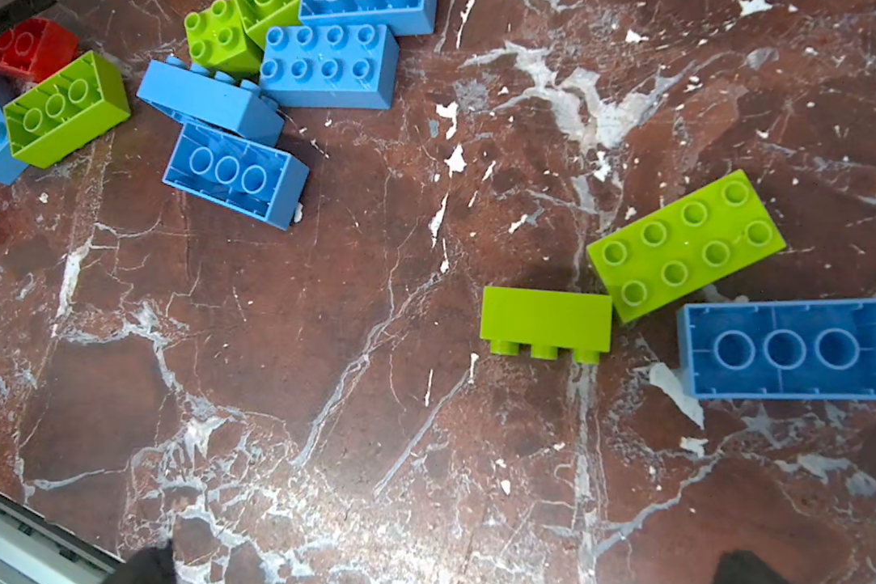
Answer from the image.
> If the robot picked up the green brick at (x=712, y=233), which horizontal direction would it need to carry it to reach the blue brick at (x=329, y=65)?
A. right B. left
B.
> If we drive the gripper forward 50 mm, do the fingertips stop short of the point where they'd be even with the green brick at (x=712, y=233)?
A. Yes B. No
A.
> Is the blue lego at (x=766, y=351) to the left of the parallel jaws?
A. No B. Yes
A.
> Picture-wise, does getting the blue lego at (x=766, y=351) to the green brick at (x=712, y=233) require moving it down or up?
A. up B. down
A.
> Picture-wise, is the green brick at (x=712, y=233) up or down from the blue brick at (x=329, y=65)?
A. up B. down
B.
